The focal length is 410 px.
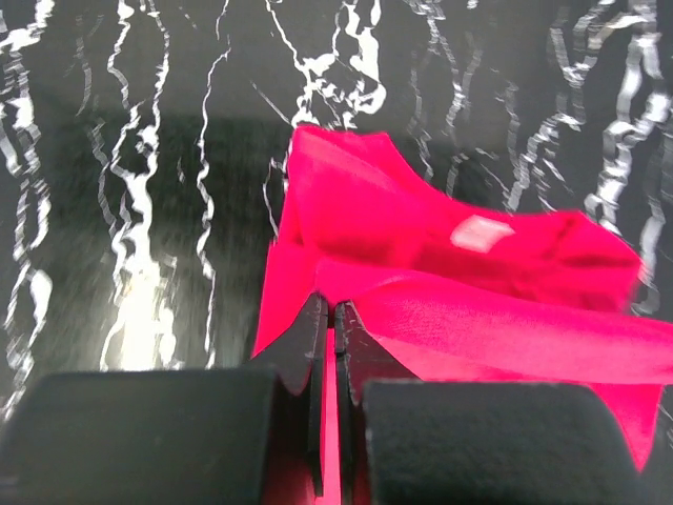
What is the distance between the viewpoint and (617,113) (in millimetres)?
290

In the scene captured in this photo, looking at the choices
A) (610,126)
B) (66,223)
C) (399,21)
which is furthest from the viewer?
(610,126)

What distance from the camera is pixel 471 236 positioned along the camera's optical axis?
260 millimetres

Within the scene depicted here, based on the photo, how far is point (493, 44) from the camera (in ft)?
0.884

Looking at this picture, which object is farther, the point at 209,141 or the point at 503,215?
the point at 503,215

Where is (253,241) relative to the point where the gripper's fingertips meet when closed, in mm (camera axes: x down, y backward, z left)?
(-28, -100, 49)

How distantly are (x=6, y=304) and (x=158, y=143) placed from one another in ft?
0.404

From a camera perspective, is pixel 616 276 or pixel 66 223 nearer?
pixel 66 223

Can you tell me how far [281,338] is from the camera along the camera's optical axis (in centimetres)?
10.1

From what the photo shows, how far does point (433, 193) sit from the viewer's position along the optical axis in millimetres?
260

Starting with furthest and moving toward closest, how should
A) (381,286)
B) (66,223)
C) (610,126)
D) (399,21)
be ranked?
(610,126) → (399,21) → (66,223) → (381,286)

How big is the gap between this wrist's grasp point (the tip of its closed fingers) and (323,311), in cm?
1.9

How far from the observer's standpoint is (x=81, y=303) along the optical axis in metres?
0.233

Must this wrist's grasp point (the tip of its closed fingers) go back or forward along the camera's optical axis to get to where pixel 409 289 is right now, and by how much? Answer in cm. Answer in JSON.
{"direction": "forward", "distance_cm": 2.6}

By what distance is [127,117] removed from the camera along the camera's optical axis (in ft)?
0.761

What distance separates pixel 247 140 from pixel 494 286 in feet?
0.586

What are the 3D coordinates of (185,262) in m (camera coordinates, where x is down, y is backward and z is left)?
(0.004, -0.243, 0.090)

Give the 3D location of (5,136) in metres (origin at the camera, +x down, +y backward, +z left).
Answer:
(-0.066, -0.221, 0.181)

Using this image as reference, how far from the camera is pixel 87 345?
0.772 ft

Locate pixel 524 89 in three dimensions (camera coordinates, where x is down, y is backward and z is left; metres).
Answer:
(-0.113, -0.276, -0.126)

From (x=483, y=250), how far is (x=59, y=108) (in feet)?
0.861

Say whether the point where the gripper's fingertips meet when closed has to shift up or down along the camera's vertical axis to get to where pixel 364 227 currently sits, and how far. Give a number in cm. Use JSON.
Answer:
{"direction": "up", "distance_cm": 3.5}

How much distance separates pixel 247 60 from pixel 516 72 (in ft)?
0.581

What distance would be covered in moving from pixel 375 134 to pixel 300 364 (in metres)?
0.201

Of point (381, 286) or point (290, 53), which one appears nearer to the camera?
point (381, 286)

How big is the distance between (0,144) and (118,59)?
79 mm

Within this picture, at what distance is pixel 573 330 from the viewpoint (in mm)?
203
